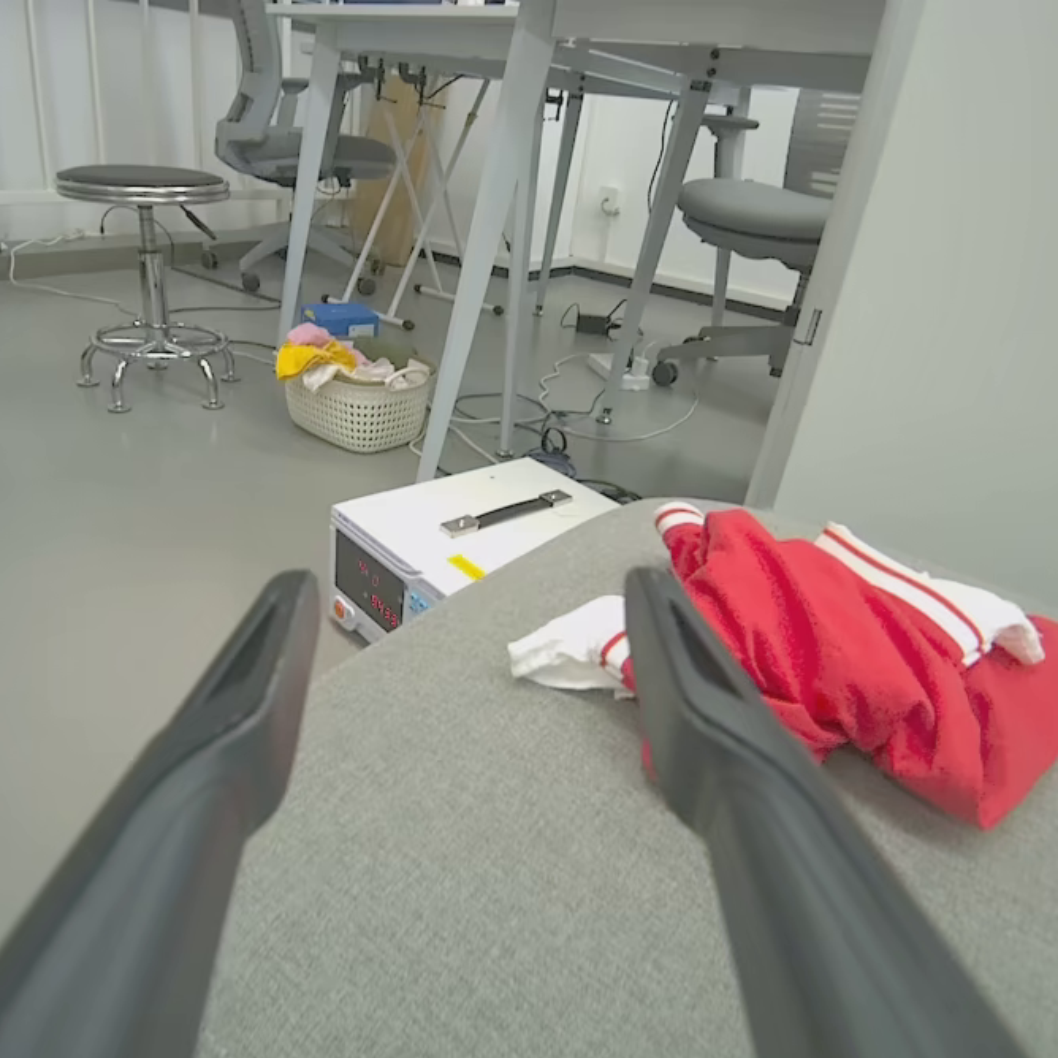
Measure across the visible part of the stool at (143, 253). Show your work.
Actual span ≈ 39.7 cm
Endpoints: (141, 165), (147, 366)
Span in pixels = √((147 - 141)² + (366 - 165)²) = 201 px
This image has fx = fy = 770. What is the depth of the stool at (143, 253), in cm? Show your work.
Depth = focal length × actual span / span in pixels = 770 × 39.7 / 201 = 152.1 cm
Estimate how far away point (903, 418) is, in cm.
70.3
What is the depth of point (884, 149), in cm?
64.4
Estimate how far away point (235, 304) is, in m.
2.474
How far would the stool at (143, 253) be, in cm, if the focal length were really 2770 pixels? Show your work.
Depth = focal length × actual span / span in pixels = 2770 × 39.7 / 201 = 547.1 cm
